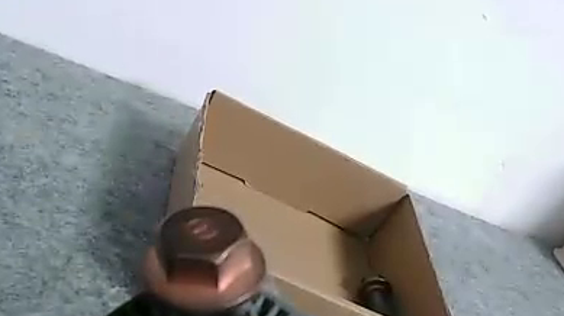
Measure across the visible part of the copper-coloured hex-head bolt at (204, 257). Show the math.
Real span ≈ 1.9 cm
Edge pixels: (204, 208), (204, 310)
Apparent span = 310 − 208 = 102 px
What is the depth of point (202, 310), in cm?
11.1
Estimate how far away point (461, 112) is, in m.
0.55
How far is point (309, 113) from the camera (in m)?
0.53
